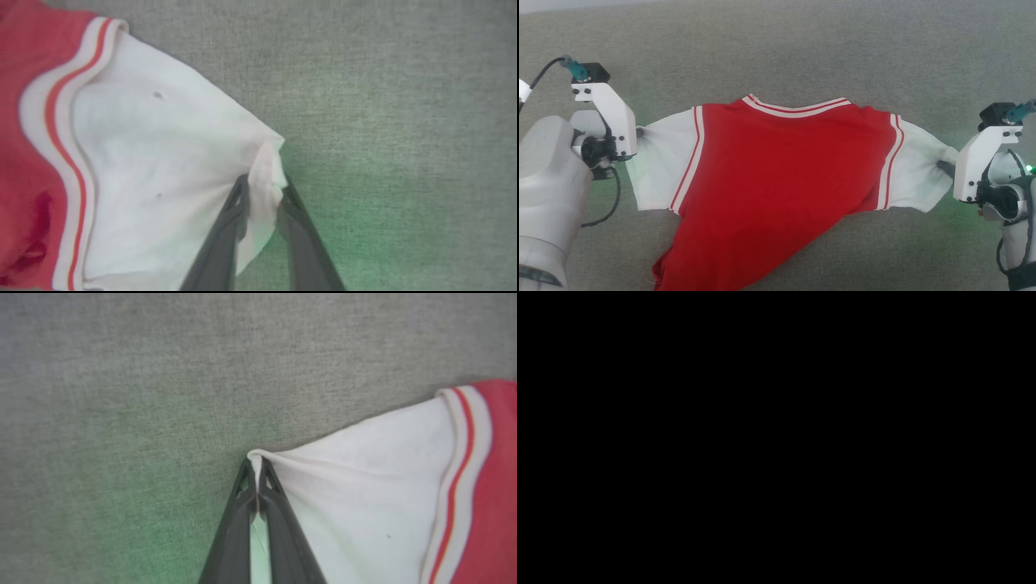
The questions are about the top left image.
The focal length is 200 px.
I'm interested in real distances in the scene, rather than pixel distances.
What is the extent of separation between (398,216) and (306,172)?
0.147 feet

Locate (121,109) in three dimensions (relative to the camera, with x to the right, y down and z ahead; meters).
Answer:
(-0.062, -0.017, 0.090)

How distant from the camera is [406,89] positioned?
0.270 feet

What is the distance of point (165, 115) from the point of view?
0.09m

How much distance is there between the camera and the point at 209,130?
90 mm

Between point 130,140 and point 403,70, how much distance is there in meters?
0.12

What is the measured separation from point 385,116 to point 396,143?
0.01m

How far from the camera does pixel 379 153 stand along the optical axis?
86 mm

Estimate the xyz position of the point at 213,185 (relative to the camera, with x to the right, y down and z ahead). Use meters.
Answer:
(-0.021, 0.018, 0.095)

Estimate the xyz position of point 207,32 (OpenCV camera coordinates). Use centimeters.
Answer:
(-2.3, -5.2, 9.1)

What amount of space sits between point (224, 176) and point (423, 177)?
0.286ft

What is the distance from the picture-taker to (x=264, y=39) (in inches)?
3.48

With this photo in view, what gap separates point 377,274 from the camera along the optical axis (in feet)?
0.30

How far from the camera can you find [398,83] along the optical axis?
8.3 cm

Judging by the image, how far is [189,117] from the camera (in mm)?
89

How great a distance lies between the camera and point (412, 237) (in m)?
0.09

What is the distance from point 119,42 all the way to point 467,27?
0.491ft

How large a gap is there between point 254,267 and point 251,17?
11.9cm
